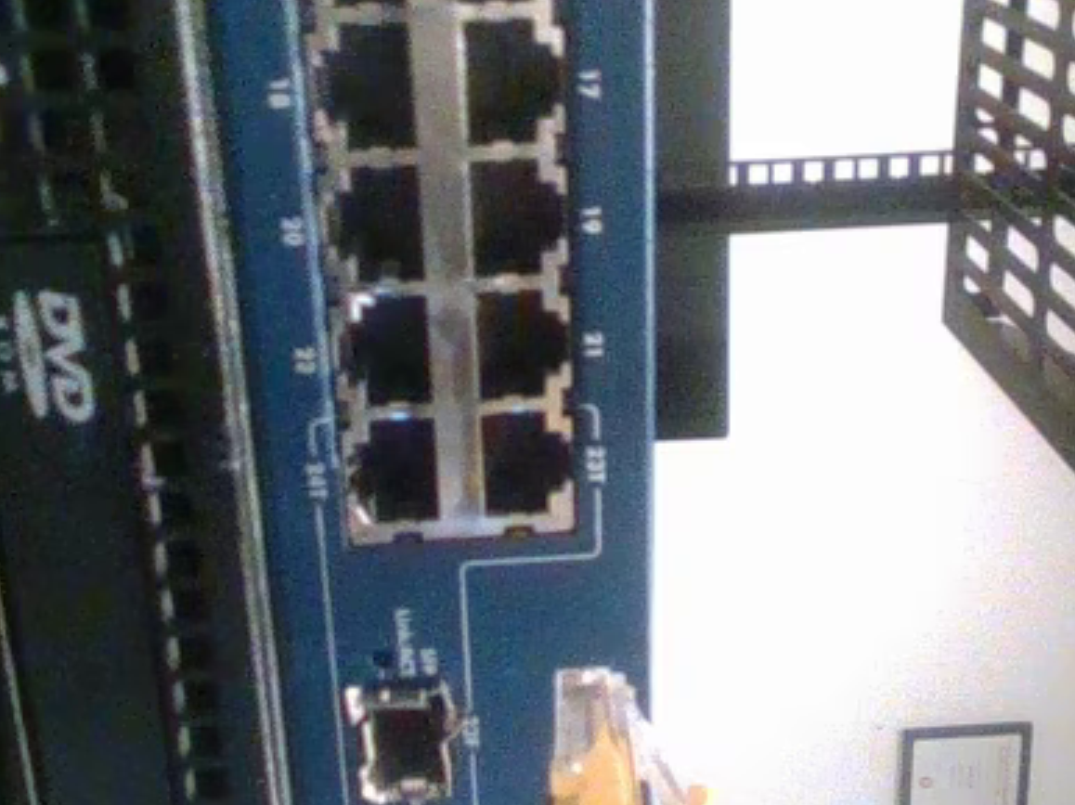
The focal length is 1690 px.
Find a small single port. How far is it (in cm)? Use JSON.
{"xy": [396, 747], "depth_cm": 20.3}
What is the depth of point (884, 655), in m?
3.297
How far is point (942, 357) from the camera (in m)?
2.943
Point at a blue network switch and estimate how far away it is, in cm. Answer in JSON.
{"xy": [544, 218], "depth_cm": 17.9}
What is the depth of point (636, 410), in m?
0.188
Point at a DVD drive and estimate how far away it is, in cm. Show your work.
Pixel: (57, 355)
Opposite edges: (19, 711), (162, 686)
Span in pixels = sqrt((162 - 19)^2 + (711 - 686)^2) = 145 px
Actual span: about 1.5 cm
Distance from the camera = focal length * actual span / span in pixels = 1690 * 1.5 / 145 = 17.5 cm
